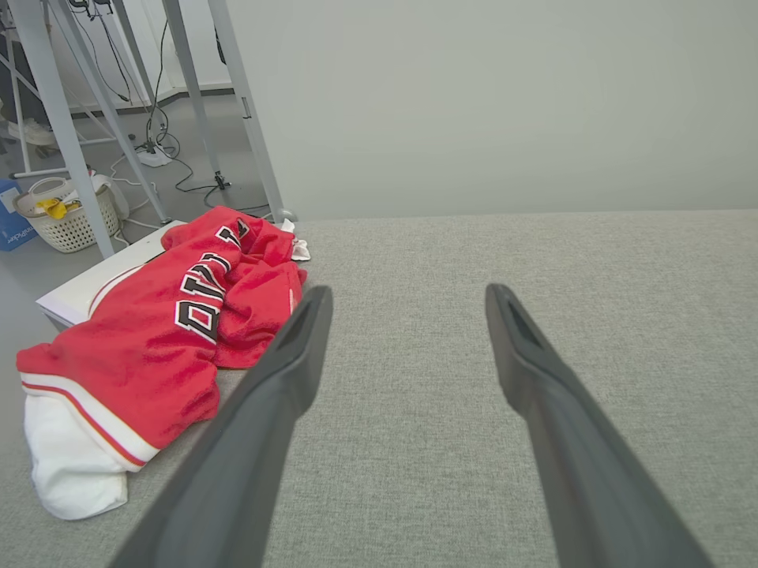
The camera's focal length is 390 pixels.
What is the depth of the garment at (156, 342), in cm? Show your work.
Physical span ≈ 23.7 cm
Edge pixels: (31, 468), (274, 226)
Apparent span = √((274 − 31)² + (468 − 226)²) = 343 px
Distance from the camera = focal length × physical span / apparent span = 390 × 23.7 / 343 = 26.9 cm
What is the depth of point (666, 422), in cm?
21.6
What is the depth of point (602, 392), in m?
0.23
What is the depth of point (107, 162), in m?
1.70
